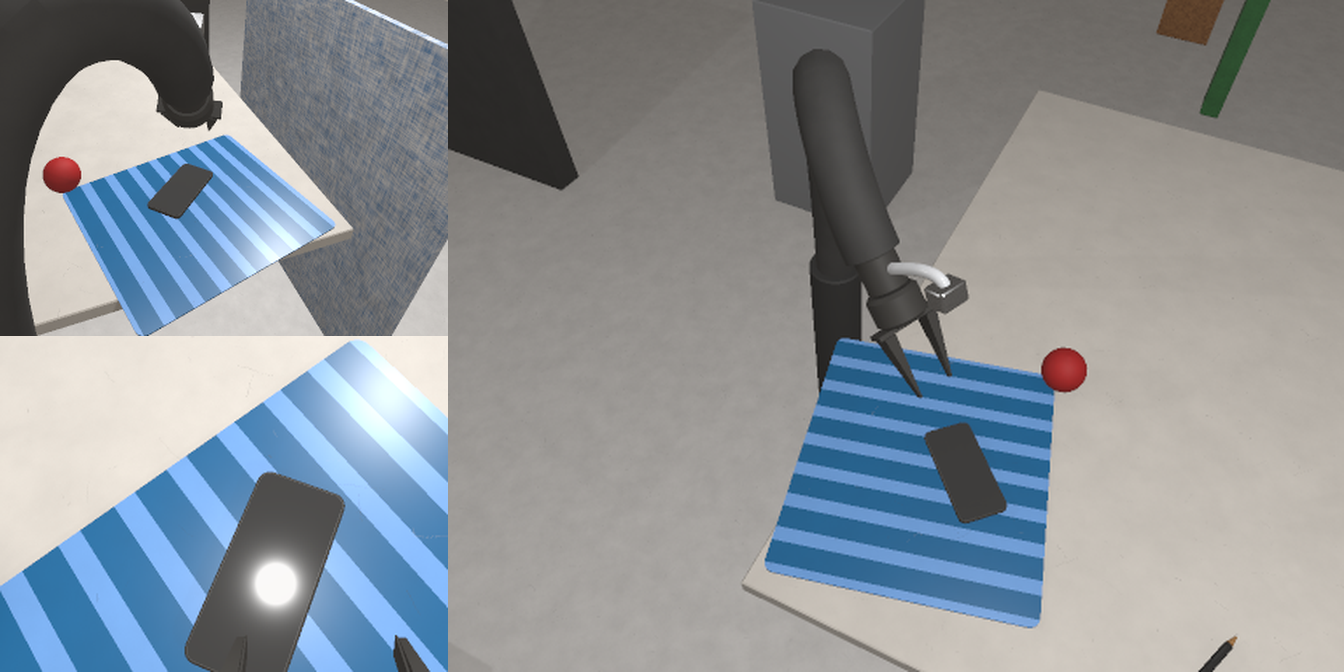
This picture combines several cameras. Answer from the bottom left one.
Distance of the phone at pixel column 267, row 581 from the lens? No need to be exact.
31 centimeters
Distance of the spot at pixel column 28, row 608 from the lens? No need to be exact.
34 centimeters
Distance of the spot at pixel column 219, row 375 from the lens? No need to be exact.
38 centimeters
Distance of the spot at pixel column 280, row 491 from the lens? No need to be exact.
33 centimeters
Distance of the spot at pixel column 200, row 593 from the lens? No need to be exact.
32 centimeters
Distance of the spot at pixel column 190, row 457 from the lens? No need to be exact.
36 centimeters
